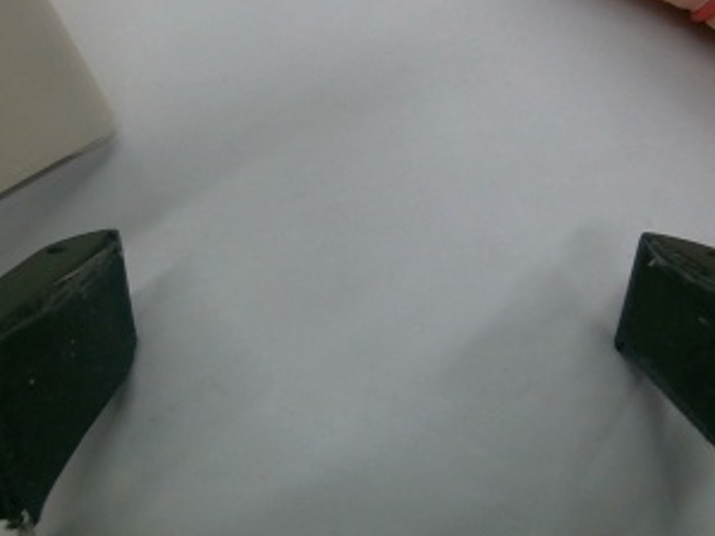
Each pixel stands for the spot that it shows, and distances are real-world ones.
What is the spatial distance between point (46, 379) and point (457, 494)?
6.6 cm

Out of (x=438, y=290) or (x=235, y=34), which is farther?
(x=235, y=34)

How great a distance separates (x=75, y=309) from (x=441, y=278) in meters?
0.065

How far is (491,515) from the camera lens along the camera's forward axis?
8.7cm

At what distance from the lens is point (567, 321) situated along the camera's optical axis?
0.102m

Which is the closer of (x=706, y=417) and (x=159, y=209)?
(x=706, y=417)

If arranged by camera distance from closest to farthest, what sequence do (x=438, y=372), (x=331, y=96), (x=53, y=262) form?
1. (x=53, y=262)
2. (x=438, y=372)
3. (x=331, y=96)

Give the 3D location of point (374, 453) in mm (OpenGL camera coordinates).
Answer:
(3, -32, -90)

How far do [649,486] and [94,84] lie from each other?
0.135 m

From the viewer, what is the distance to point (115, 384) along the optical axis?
0.283ft

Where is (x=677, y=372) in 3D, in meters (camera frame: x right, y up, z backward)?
(0.047, -0.015, -0.078)

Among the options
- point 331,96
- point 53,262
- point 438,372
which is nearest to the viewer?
point 53,262

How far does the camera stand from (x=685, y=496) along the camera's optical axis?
9.0 centimetres

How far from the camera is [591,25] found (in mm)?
135

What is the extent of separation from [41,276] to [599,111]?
120 mm

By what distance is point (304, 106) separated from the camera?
119mm

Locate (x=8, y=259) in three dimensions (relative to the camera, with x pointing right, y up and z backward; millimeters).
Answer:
(-69, 2, -100)

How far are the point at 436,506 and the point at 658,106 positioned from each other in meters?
0.105

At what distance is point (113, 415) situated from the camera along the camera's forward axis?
0.090m

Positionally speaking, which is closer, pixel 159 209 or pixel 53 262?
pixel 53 262

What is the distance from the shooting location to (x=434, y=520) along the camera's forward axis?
8.7cm

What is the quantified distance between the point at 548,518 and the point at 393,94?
3.65 inches

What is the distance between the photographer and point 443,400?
0.094 metres
